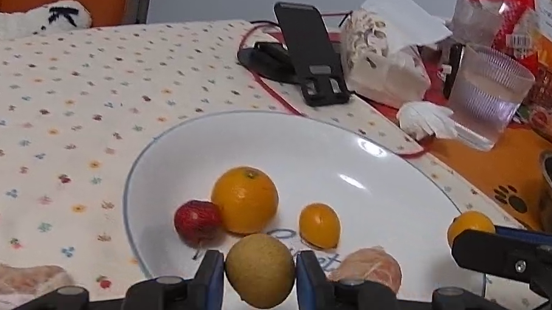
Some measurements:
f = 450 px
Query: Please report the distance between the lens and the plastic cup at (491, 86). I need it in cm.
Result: 43.7 cm.
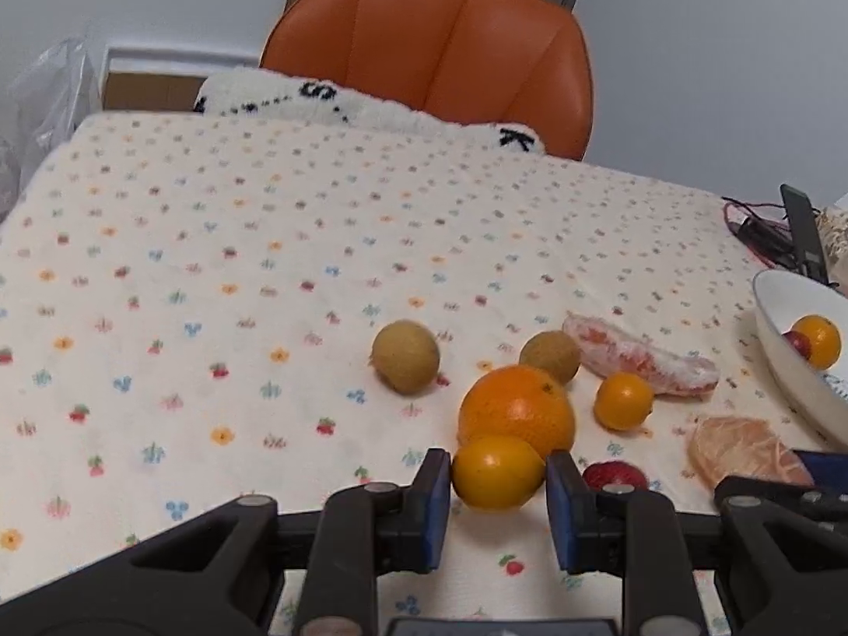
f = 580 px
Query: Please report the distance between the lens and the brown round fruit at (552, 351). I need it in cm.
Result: 25.0 cm.
